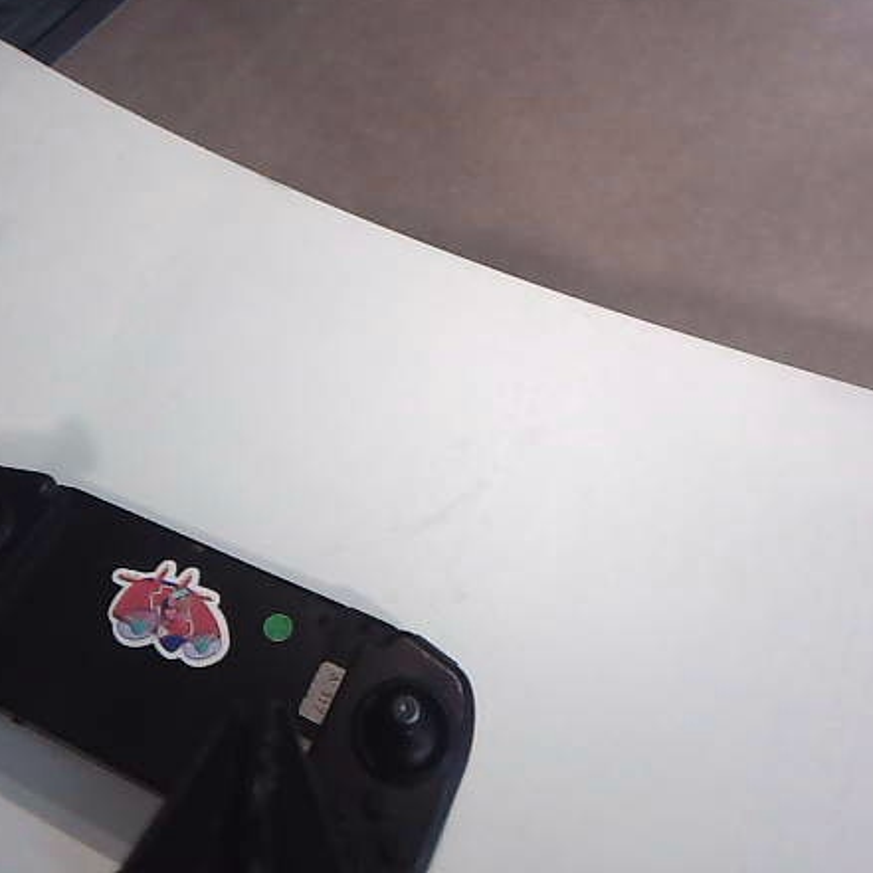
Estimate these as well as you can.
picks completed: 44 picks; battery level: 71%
How wide should I open the fingers to get around the red sticker @ <171, 610>? Reply in plain English.
roughly 3.0 centimeters
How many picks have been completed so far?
44 picks
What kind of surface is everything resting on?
A smooth white tabletop
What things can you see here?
A black controller-like device with stickers, and dark gripper jaws
How far would I have to move to get from the controller @ <127, 658> to the red sticker @ <171, 610> in a straight line? Reply in plain English.
Roughly 2.1 centimeters in a straight line.
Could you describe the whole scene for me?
A black handheld device with a thumbstick lies at the lower left of a white table, with a colourful red sticker, a green dot and a small pale label on it. Dark gripper jaws reach in from the bottom edge. Beyond the table's curved edge is a plain brownish floor.
